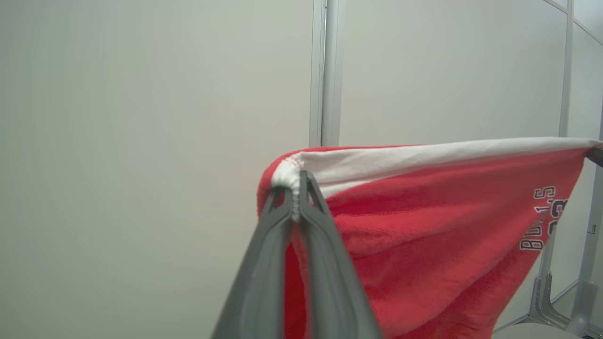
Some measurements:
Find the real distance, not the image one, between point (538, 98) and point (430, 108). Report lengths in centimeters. 43.9 centimeters
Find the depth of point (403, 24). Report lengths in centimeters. 50.5 centimeters
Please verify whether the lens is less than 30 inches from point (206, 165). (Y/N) Y
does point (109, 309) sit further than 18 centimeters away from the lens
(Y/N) Y
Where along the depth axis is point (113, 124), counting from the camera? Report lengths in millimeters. 331 millimeters
